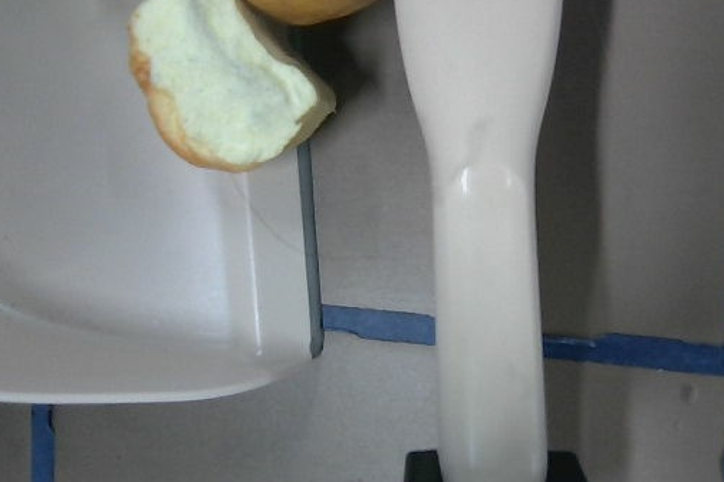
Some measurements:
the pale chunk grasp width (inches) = 2.3
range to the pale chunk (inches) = 7.4
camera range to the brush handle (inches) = 5.5
